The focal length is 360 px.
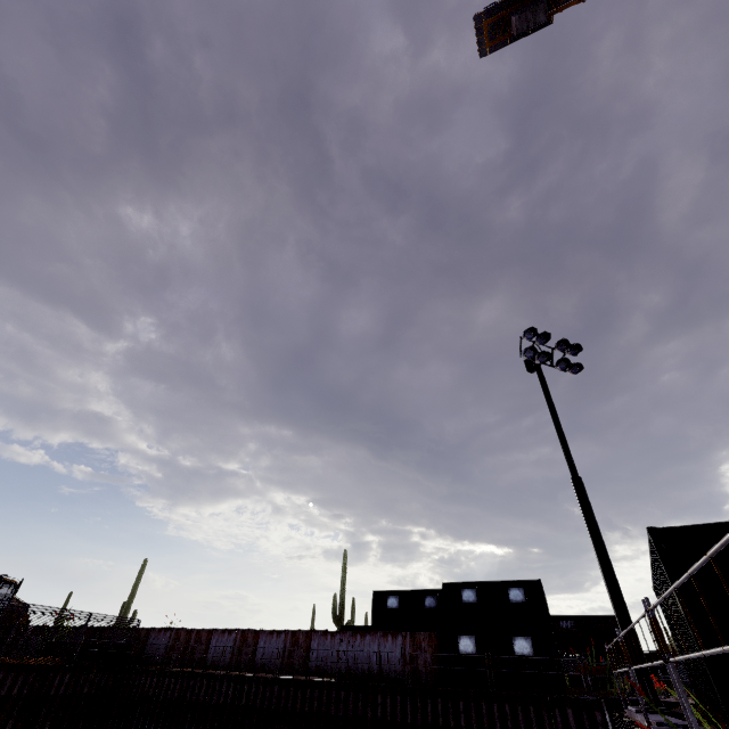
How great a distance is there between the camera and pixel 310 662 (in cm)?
2217

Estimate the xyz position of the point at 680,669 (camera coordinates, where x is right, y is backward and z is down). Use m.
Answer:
(27.02, -31.16, 26.04)

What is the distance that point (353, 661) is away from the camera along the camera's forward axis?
21344mm

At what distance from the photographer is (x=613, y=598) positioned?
9992mm

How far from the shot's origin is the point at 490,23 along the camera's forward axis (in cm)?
3422

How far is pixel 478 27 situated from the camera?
34.5 m

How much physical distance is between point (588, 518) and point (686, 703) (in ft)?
26.7

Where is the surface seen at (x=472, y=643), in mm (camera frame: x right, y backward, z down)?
(5823, -19719, 15066)

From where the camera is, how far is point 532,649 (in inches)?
732

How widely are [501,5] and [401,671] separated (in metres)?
52.5

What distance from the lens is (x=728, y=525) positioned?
577 centimetres

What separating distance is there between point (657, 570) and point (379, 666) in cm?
1957

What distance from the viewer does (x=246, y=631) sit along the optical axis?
2481cm

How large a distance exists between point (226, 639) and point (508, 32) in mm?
56260

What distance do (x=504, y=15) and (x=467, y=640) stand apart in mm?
49364

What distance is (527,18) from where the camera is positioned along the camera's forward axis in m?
32.0

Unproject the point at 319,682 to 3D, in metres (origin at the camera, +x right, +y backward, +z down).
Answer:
(-2.38, -19.28, 16.84)

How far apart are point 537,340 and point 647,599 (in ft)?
37.6
